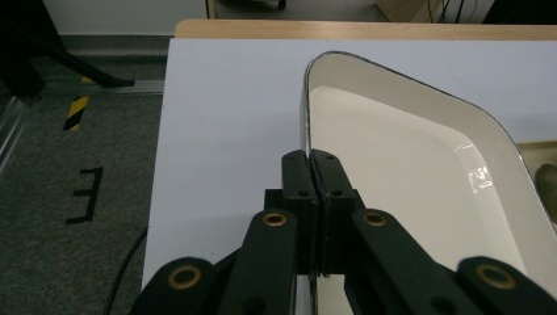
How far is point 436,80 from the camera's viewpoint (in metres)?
0.35

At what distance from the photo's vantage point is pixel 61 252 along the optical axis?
30.46 inches

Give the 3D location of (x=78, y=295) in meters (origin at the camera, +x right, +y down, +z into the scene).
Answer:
(-0.508, 0.350, 0.714)

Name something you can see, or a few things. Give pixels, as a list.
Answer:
- plate (419, 169)

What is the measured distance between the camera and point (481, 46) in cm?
42.2

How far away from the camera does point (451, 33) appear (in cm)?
48.9

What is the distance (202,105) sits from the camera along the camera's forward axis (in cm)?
27.9

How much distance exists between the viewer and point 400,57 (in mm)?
378

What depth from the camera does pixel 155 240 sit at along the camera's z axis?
190 mm

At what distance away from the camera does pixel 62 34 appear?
4.094 feet

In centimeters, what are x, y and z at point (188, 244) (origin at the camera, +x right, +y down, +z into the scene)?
(-6.1, 5.9, 19.1)

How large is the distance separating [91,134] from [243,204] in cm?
107.0

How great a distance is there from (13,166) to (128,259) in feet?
1.80

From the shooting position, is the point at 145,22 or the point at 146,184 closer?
the point at 146,184

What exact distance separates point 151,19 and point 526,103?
1.37 meters

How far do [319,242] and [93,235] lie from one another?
0.93m

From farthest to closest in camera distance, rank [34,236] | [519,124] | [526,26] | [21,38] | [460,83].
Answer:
[21,38], [34,236], [526,26], [460,83], [519,124]
